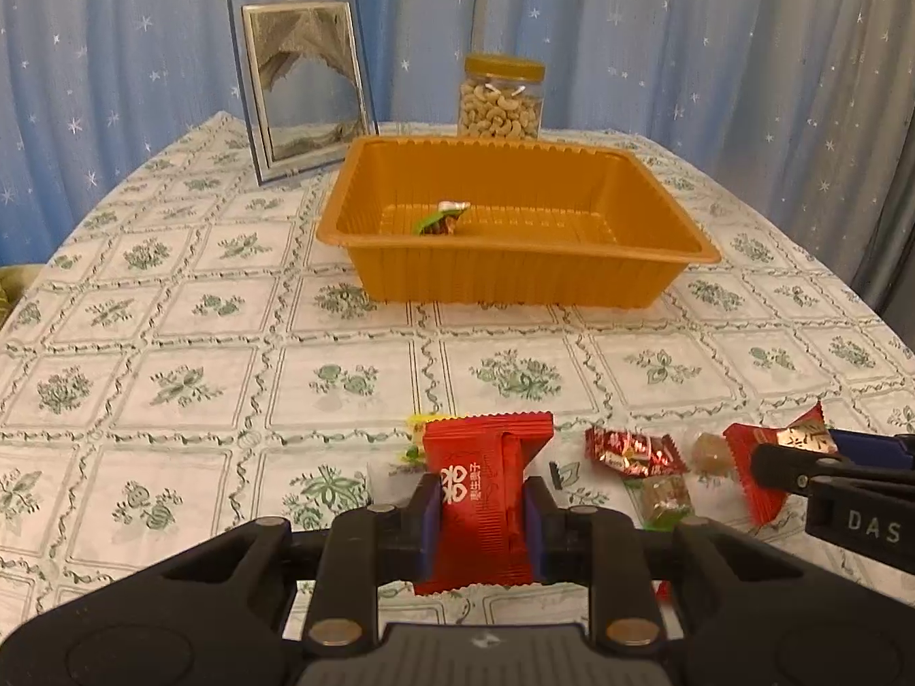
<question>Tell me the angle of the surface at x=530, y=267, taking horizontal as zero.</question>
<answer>70°</answer>
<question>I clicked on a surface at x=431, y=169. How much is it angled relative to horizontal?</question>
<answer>78°</answer>
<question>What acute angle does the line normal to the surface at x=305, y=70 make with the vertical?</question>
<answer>73°</answer>
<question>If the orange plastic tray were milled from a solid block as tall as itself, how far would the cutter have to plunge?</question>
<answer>61 millimetres</answer>
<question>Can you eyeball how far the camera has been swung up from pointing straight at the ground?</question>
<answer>51°</answer>
